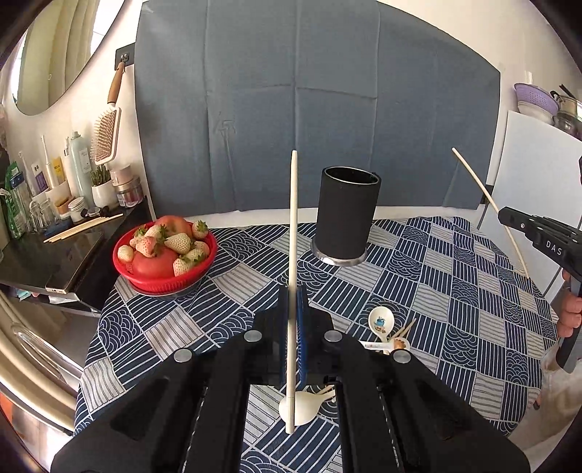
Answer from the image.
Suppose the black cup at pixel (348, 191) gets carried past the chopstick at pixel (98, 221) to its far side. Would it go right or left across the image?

left

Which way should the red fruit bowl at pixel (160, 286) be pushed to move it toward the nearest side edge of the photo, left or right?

left

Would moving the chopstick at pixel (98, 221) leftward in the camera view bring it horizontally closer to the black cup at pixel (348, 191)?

no

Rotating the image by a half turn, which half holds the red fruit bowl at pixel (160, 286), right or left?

right

